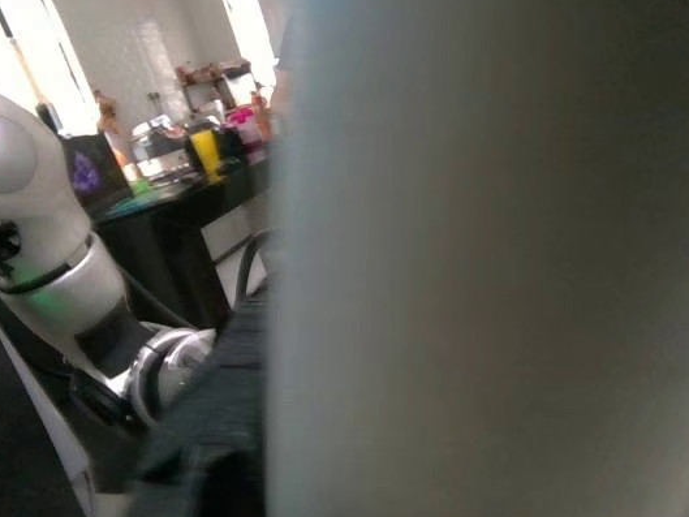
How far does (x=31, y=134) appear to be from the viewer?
27.6 centimetres

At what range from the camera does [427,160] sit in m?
0.045

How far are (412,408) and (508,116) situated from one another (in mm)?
29

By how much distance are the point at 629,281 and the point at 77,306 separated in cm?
33.8

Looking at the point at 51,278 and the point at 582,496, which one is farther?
the point at 51,278

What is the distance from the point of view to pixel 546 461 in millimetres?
52

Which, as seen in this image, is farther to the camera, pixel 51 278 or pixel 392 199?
pixel 51 278

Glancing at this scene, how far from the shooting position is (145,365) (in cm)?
35.6

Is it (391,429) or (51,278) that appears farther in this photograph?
(51,278)

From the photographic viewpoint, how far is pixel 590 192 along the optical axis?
4.4 centimetres

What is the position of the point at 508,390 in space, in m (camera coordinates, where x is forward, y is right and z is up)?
(0.050, 0.015, -0.012)

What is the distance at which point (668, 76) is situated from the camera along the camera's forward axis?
4.2 cm

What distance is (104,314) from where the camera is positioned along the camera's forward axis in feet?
1.119

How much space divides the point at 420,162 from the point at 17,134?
289mm

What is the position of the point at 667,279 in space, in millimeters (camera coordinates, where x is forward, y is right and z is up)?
(46, 28, -2)

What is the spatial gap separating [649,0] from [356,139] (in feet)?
0.085

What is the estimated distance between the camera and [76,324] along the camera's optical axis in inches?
13.06

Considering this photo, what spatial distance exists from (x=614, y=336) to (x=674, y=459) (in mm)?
16

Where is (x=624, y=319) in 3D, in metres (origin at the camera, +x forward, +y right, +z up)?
(0.047, 0.025, -0.005)

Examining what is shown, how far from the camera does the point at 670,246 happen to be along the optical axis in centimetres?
4.5
